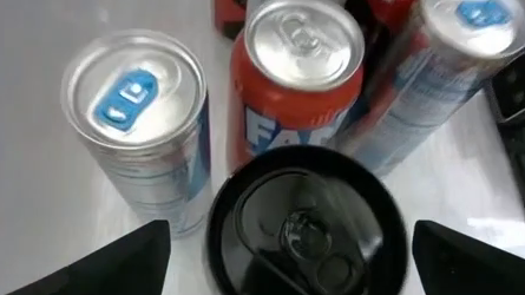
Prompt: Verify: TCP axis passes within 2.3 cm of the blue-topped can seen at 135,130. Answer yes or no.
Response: No.

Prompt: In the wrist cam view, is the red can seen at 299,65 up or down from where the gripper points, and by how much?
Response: 4.1 cm up.

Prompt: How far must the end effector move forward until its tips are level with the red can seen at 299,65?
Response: Roughly 7.5 cm.

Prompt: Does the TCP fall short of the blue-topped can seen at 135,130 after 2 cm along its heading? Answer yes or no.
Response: Yes.

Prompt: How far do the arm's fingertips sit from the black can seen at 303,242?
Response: Roughly 0.7 cm.

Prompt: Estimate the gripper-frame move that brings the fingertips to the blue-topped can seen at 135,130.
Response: 5.2 cm left, 2.2 cm up, 3.5 cm forward.

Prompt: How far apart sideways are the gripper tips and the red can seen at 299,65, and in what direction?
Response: 0.9 cm right.

